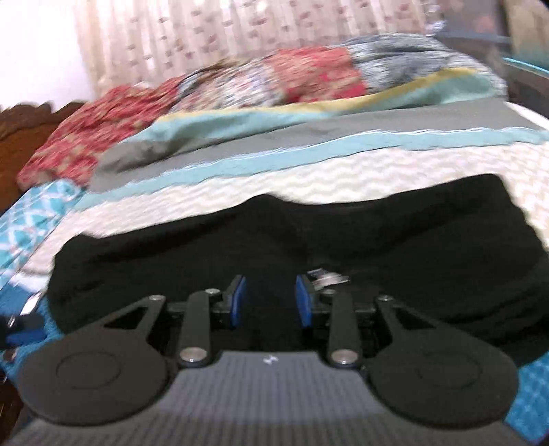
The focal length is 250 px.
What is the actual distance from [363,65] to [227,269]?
682 mm

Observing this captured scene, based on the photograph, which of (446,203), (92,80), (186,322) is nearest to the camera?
(186,322)

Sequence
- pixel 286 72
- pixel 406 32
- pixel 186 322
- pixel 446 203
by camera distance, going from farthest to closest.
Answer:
pixel 406 32, pixel 286 72, pixel 446 203, pixel 186 322

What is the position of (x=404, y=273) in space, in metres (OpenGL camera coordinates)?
(0.104, -0.041, -0.175)

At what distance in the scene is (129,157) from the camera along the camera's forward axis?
743mm

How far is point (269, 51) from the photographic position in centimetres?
111.9

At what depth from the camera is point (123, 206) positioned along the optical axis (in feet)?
1.715

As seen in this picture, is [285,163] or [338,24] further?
[338,24]

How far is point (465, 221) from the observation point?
0.579 feet

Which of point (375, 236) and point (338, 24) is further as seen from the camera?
point (338, 24)

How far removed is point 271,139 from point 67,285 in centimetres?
50.6

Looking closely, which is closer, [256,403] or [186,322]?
[256,403]

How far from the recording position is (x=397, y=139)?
417 millimetres

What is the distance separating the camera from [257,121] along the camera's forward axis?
24.01 inches

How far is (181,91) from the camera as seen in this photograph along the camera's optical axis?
2.895 feet

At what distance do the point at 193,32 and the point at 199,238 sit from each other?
1.284m

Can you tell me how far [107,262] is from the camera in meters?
0.290

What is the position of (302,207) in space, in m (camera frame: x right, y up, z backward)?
(0.038, 0.014, -0.289)

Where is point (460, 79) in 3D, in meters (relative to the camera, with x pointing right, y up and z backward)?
(0.557, 0.409, -0.500)

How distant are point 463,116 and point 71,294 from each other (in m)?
0.826

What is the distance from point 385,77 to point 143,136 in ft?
2.534

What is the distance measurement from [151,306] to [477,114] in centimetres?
72.5

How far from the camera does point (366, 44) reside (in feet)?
2.055
